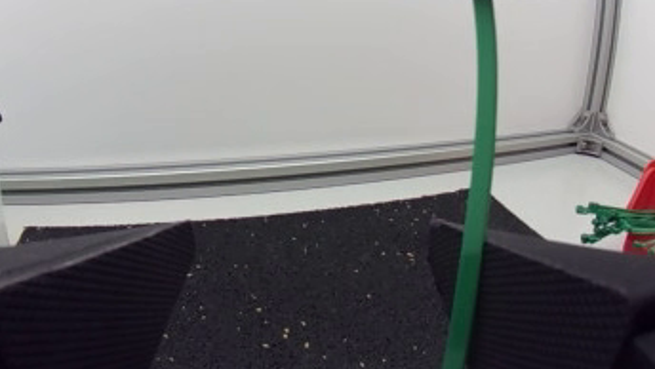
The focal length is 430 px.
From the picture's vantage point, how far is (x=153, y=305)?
0.289 feet

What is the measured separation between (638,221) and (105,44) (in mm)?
669

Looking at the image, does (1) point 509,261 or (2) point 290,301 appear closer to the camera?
(1) point 509,261

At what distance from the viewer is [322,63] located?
0.59 meters

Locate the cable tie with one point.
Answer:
(480, 149)

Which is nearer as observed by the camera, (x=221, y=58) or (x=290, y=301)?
(x=290, y=301)

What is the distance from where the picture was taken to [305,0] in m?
0.54

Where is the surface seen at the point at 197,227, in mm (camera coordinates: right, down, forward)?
(-147, 51, 475)

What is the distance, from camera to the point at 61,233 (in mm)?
425

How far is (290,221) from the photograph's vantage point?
50.2cm

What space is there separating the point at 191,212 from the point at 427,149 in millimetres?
367

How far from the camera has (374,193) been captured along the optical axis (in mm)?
609

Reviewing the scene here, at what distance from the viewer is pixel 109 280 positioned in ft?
0.23

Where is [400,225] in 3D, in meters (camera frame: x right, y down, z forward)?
(0.086, 0.050, 0.506)

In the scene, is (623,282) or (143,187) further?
(143,187)

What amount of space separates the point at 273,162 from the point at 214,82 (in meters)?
0.14

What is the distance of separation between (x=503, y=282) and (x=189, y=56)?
0.53 m

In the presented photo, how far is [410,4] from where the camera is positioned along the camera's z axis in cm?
58.4
